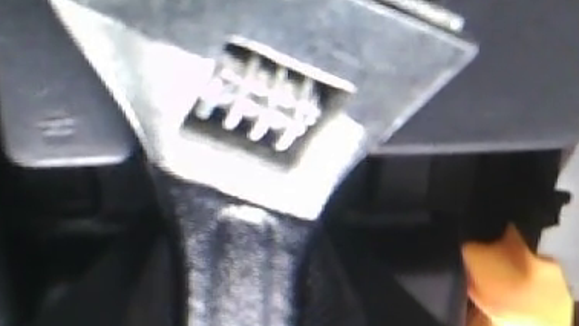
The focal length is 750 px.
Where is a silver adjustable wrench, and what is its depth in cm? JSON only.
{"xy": [233, 16], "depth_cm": 8.9}
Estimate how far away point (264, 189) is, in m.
0.099
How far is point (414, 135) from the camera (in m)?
0.104
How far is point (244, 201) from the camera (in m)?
0.100
